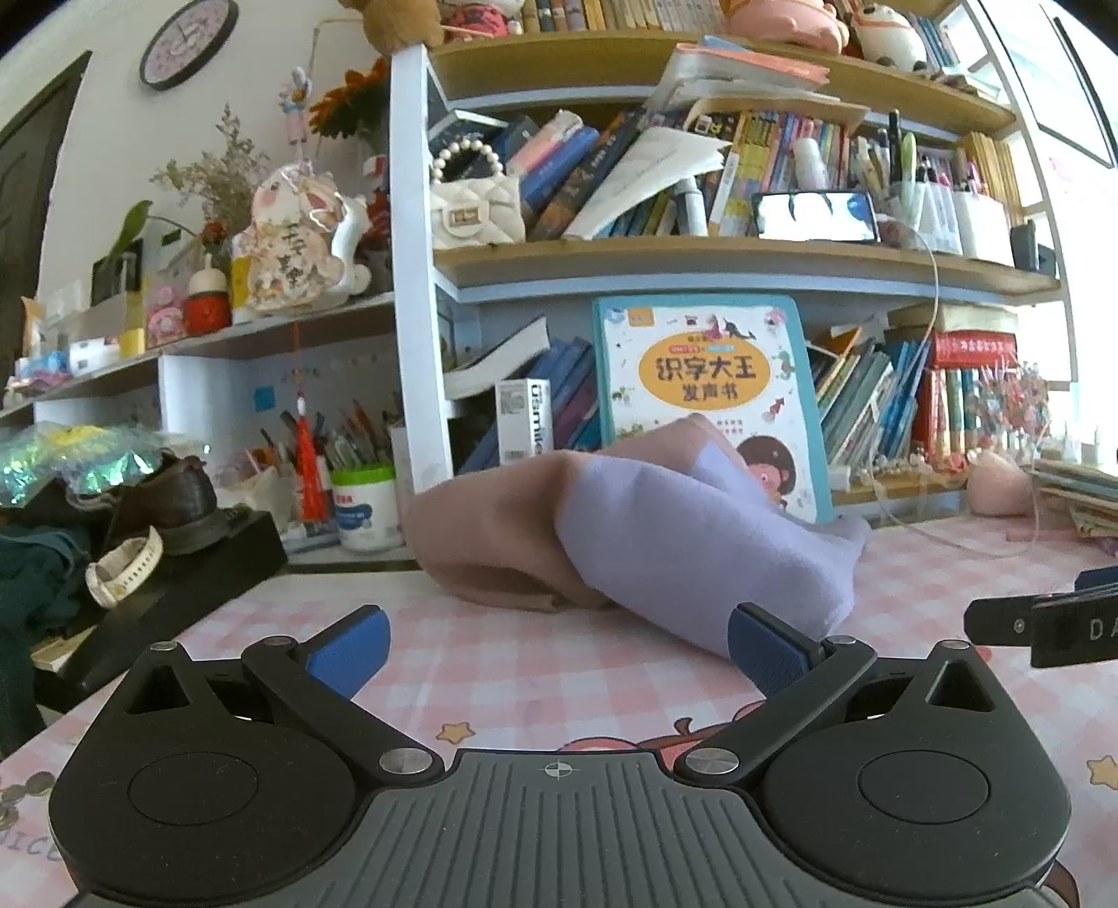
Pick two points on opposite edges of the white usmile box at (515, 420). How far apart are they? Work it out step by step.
Actual span ≈ 5.8 cm
Endpoints: (497, 422), (551, 419)
Span in the image = √((551 − 497)² + (422 − 419)²) = 54 px
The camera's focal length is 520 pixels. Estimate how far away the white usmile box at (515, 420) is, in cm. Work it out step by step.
Depth = focal length × actual span / span in the image = 520 × 5.8 / 54 = 55.9 cm
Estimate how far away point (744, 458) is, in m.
0.518
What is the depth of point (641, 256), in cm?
52.2
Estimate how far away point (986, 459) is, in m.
0.485
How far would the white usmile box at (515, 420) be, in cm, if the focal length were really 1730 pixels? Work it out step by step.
Depth = focal length × actual span / span in the image = 1730 × 5.8 / 54 = 185.8 cm
